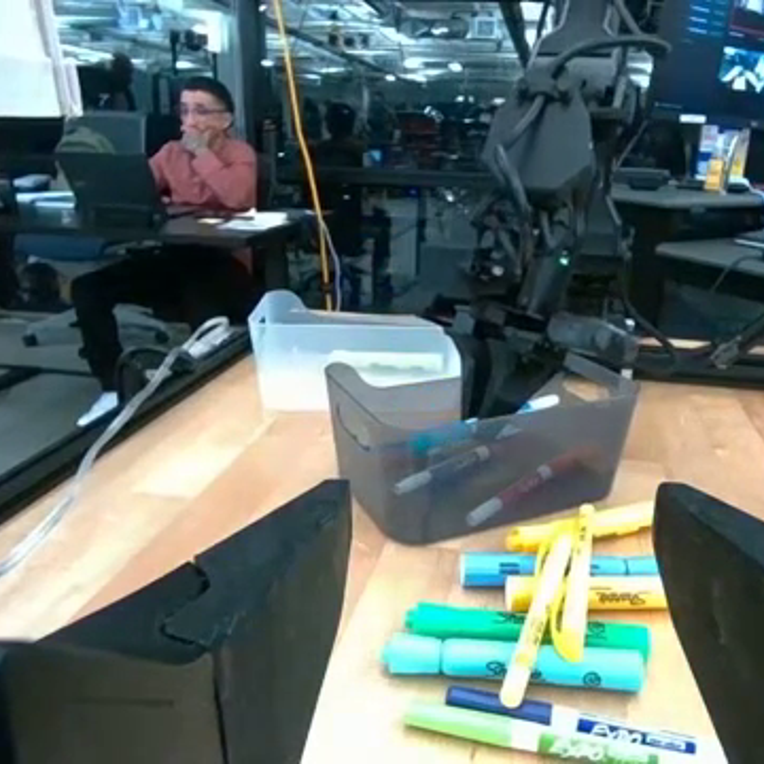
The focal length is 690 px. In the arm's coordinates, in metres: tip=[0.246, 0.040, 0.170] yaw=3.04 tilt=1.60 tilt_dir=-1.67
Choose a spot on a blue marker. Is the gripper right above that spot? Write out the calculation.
Blue marker: at (550, 714)
Where the gripper would land: below the picture
Gap right in the picture ~ 0.044 m
Gap up in the picture ~ 0.136 m
Picture right, in the arm's axes = (cos(yaw), sin(yaw)) = (cos(3.04), sin(3.04)) = (-0.995, 0.101)
Picture up, in the arm's axes = (-sin(yaw), cos(yaw)) = (-0.101, -0.995)
Move = gap right * picture right + gap up * picture up = 0.044 * (-0.995, 0.101) + 0.136 * (-0.101, -0.995) = (-0.058, -0.131) m
Goal = tip + move = (0.246, 0.040) + (-0.058, -0.131) = (0.188, -0.091) m
Distance to move = sqrt((-0.058)**2 + (-0.131)**2) = 0.143 m
Lined up (within 0.02 m)? 0.143 >= 0.02, so no
